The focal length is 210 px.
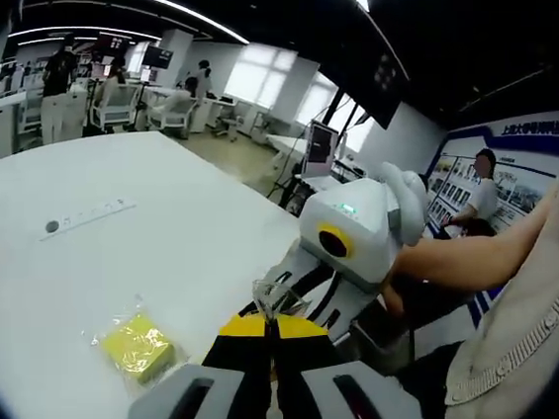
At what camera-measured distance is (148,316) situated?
0.260m

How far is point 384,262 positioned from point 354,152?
4569 millimetres

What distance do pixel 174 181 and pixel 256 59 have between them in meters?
5.351

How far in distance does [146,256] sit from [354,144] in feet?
14.855

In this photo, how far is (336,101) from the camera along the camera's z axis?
33.46 inches

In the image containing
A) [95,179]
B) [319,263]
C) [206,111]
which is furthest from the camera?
[206,111]

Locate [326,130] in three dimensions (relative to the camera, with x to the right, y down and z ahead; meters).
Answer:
(0.219, -0.360, 0.898)

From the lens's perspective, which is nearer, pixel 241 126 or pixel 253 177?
pixel 253 177

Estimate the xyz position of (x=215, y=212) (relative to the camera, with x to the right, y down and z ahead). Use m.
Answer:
(-0.186, 0.009, 0.589)

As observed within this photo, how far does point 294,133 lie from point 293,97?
91.4cm

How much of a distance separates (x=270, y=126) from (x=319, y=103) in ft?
4.218

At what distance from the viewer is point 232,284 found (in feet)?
1.328

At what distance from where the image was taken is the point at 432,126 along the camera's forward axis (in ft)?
10.861

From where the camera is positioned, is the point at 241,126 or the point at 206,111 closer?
the point at 206,111

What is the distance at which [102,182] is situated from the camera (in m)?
0.456

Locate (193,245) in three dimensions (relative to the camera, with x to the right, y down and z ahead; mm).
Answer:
(-197, 82, 447)

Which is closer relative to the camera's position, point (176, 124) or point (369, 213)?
point (369, 213)

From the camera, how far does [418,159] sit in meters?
3.628

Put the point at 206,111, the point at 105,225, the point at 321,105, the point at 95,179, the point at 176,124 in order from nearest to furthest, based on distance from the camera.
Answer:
1. the point at 105,225
2. the point at 95,179
3. the point at 176,124
4. the point at 206,111
5. the point at 321,105

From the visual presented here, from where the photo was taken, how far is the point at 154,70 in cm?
249.4

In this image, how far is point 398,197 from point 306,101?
4.976 metres

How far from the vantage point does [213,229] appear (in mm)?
525

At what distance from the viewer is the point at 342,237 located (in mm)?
116
